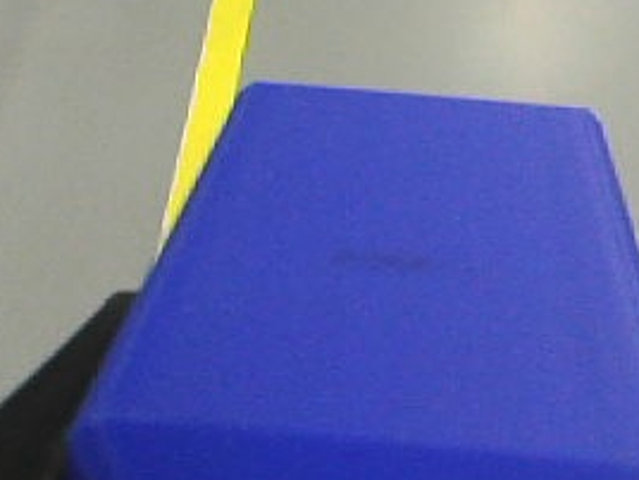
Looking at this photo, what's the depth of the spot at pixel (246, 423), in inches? 3.6 inches
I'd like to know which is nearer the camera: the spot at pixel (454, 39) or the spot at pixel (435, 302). the spot at pixel (435, 302)
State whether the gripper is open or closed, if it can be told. can't be told from this view
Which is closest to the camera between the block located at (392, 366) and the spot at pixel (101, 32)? the block located at (392, 366)
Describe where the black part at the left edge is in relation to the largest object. The black part is next to the blue block-like object, on its left side.
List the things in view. blue block-like object, yellow stripe, grey floor, black part
